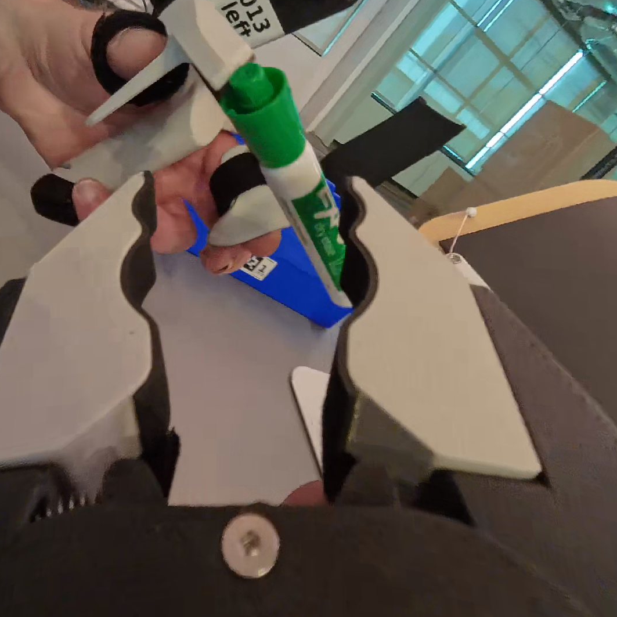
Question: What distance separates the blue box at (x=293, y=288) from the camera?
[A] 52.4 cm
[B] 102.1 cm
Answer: A

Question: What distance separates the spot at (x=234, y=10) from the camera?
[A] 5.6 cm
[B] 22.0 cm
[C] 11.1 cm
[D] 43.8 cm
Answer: B

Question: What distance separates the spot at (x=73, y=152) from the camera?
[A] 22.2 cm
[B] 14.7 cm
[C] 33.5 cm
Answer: A

